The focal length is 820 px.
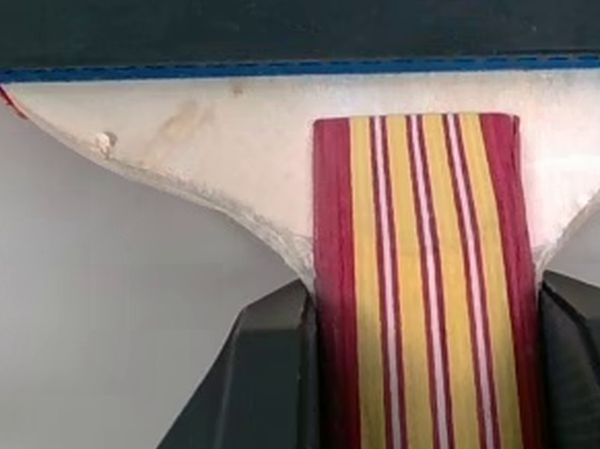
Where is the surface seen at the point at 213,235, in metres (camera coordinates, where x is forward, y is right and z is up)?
(0.125, -0.013, -0.002)

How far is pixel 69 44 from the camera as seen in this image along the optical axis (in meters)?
0.10

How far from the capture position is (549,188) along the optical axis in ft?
0.32

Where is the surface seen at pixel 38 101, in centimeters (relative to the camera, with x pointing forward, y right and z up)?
(10.5, -3.3, 1.6)

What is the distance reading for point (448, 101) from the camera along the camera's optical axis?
101mm

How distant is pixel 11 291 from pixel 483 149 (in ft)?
0.24

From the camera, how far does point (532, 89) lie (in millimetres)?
102

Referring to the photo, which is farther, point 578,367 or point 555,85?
point 555,85

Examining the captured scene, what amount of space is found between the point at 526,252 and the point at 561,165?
0.01 meters

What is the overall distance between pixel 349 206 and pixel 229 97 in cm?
2.3

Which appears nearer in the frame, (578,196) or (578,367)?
(578,367)

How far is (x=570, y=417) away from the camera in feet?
0.24

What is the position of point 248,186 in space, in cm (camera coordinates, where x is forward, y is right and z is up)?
(9.8, -0.6, 0.4)

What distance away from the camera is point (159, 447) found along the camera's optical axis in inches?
2.66

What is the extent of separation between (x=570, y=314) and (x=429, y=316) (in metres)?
0.01

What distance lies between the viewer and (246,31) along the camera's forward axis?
0.343 feet

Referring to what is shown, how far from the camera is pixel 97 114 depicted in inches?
4.07

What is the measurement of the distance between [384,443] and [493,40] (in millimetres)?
54

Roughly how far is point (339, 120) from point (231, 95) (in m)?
0.01

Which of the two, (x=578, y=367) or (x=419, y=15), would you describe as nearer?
(x=578, y=367)

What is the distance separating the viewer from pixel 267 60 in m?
0.10
